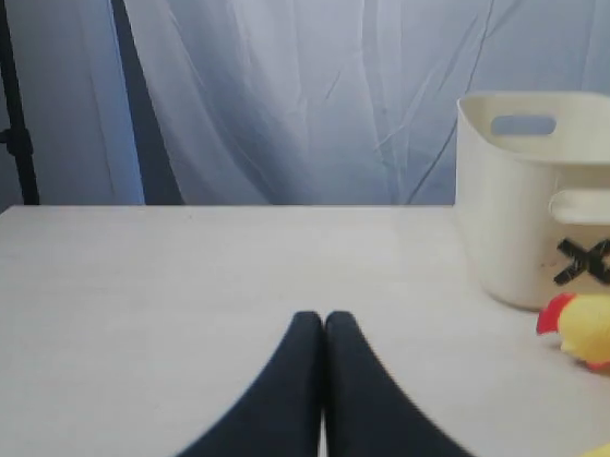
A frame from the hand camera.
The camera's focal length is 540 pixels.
Input: What's the depth of the spot at pixel (33, 343) in this frame?
A: 47 centimetres B: 25 centimetres C: 87 centimetres D: 161 centimetres
Output: A
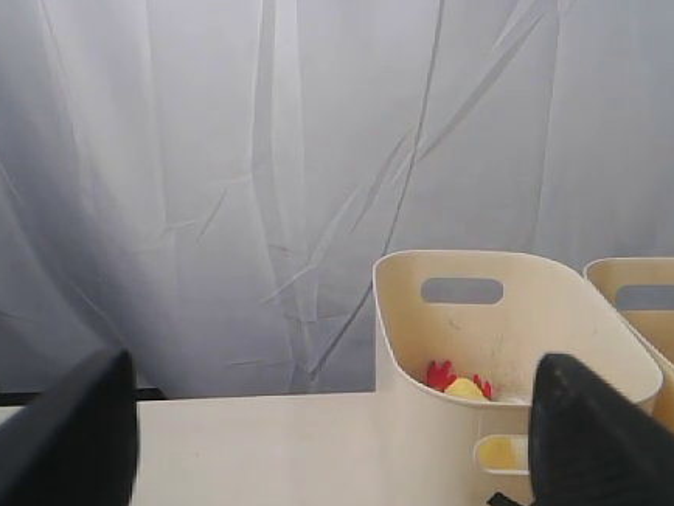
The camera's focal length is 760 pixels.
Input: What's the depth of the spot at pixel (438, 36) in this frame?
A: 75 centimetres B: 52 centimetres C: 110 centimetres D: 35 centimetres
Output: A
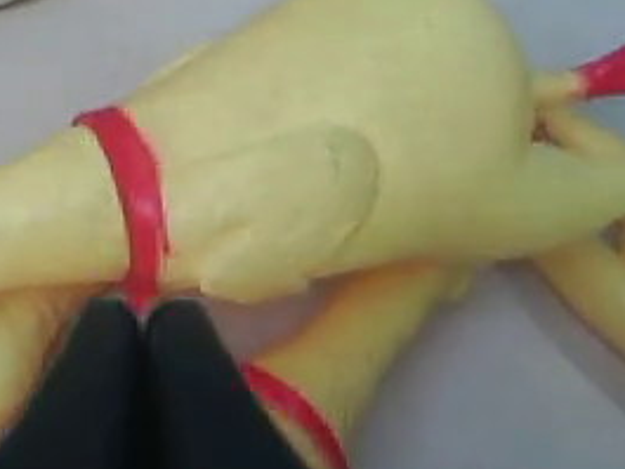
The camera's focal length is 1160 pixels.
Input: What's the depth of the spot at pixel (491, 31) in this frame?
A: 15 centimetres B: 30 centimetres
Output: B
